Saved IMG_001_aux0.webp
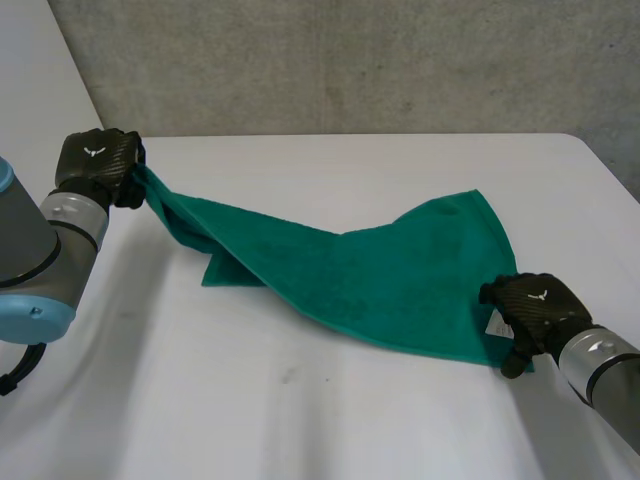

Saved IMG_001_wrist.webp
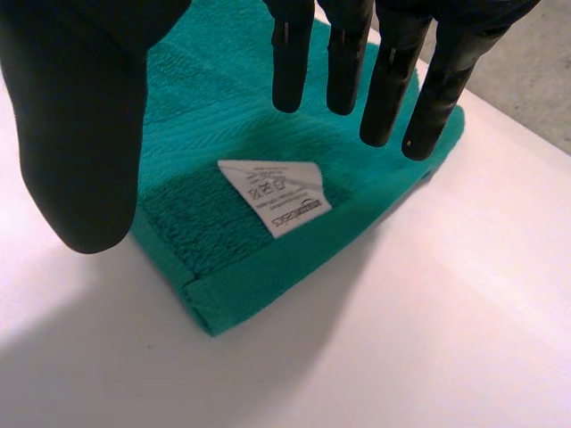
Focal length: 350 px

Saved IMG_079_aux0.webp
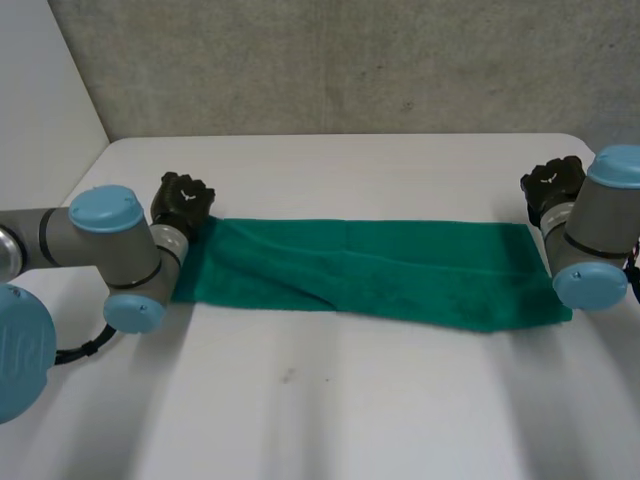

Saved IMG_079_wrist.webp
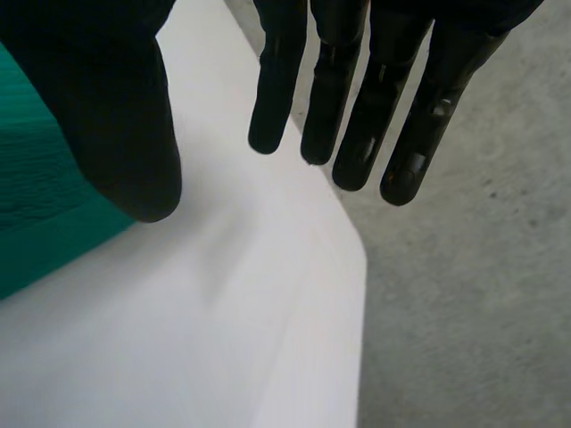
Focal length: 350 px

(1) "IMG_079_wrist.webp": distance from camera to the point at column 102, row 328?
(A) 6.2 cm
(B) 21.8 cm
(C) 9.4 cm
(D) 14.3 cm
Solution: (D) 14.3 cm
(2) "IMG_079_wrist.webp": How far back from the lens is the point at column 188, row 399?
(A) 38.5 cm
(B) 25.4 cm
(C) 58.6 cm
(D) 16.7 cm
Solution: (D) 16.7 cm
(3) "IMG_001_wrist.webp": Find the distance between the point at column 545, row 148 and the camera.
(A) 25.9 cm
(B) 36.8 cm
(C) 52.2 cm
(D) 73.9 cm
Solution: (C) 52.2 cm
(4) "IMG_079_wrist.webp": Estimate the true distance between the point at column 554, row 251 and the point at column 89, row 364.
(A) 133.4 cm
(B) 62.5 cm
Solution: (B) 62.5 cm
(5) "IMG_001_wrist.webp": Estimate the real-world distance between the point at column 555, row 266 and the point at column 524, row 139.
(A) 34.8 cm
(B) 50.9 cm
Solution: (A) 34.8 cm
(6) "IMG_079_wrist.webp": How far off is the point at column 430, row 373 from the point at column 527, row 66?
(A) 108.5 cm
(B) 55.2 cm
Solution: (B) 55.2 cm
